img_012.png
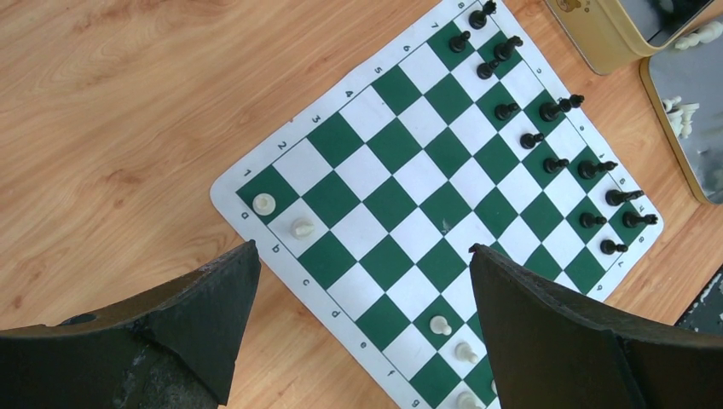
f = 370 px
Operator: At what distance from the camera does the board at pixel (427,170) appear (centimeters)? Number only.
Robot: 33.9
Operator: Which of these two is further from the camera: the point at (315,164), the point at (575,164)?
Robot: point at (575,164)
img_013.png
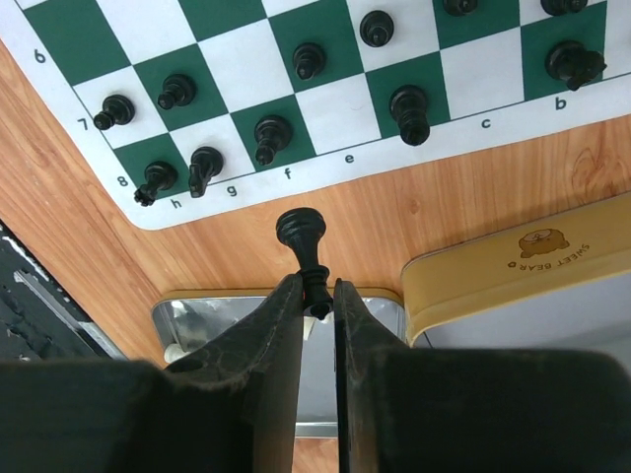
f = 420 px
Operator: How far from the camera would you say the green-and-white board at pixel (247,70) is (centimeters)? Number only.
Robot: 21.2
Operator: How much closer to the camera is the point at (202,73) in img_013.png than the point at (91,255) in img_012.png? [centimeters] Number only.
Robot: 6.1
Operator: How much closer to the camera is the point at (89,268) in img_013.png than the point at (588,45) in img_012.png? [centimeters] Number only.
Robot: 6.6
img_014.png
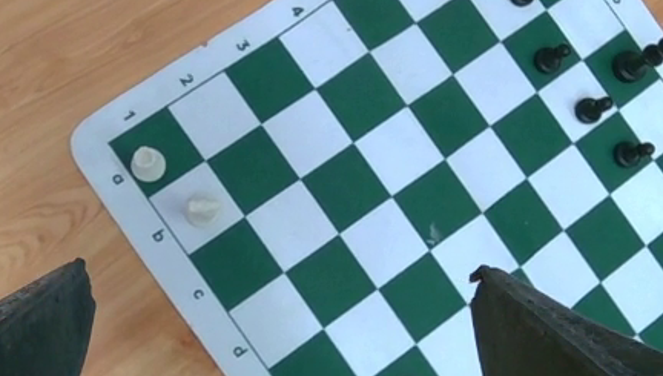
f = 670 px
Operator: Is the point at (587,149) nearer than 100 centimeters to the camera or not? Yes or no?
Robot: yes
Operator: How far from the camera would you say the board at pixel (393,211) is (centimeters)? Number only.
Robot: 37.5
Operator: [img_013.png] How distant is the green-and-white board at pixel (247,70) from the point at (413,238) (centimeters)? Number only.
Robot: 14.0
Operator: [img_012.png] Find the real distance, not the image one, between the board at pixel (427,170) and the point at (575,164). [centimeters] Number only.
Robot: 16.2
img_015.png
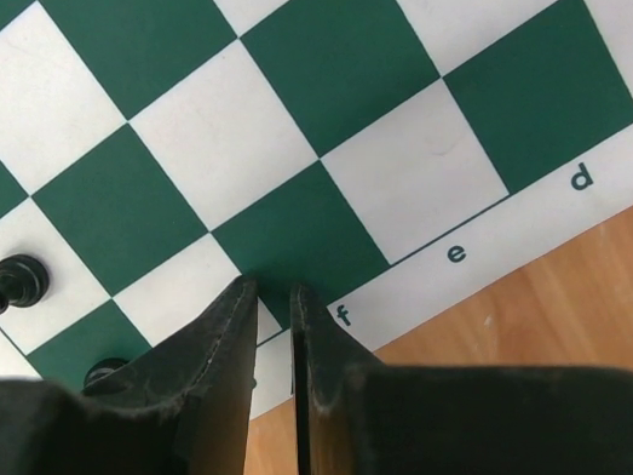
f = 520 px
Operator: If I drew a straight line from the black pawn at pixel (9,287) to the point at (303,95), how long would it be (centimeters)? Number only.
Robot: 9.9
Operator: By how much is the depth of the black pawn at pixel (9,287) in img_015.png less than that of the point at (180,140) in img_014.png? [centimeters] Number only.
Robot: 21.3
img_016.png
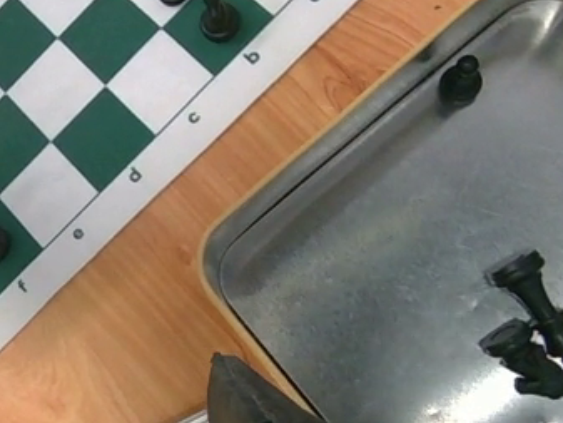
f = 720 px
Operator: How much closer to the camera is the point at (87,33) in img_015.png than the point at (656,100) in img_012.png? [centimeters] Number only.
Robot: 26.6
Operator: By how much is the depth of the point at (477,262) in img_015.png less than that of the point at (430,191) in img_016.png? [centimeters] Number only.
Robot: 16.9
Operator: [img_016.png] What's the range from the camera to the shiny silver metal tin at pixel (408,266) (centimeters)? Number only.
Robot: 31.1
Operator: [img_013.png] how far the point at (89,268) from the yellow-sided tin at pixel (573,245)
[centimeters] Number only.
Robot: 31.2
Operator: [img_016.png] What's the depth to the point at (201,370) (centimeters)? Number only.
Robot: 30.8
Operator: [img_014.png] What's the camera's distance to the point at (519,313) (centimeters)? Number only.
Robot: 12.2
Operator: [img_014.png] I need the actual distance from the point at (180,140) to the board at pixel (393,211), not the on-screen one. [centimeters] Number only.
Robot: 12.4
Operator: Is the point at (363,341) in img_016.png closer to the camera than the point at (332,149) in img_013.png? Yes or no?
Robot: no
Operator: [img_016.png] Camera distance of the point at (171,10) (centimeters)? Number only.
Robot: 34.3
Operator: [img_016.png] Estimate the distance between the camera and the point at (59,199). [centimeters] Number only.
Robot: 32.8
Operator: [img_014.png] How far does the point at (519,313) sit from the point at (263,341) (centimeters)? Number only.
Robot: 24.7
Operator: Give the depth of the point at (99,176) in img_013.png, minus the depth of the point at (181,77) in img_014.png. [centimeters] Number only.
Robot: -10.5
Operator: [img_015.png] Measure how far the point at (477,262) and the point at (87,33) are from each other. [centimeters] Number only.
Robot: 12.1
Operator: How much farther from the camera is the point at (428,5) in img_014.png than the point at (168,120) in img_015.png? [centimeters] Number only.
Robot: 26.1
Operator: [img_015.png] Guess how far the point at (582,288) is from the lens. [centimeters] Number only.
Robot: 15.0
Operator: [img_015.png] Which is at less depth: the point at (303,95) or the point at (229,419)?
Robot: point at (229,419)
